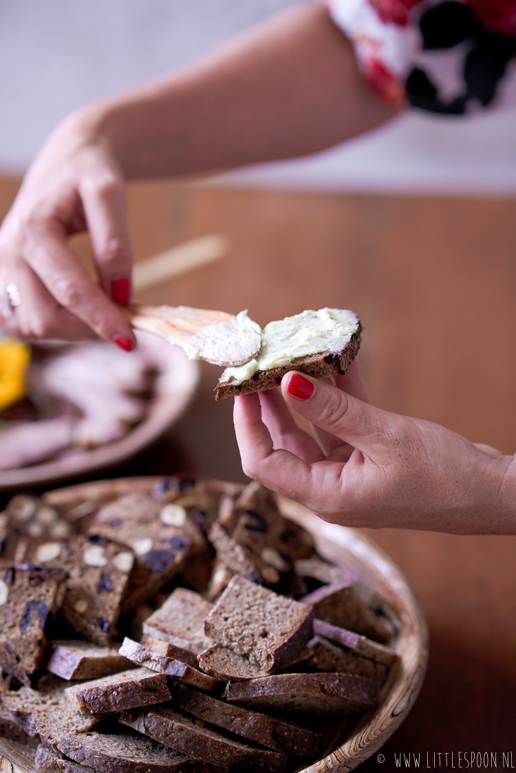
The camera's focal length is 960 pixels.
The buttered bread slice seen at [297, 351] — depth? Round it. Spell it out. forty-four centimetres
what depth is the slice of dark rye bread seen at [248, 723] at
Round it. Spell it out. forty-four centimetres
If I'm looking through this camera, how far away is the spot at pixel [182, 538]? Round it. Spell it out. fifty-three centimetres
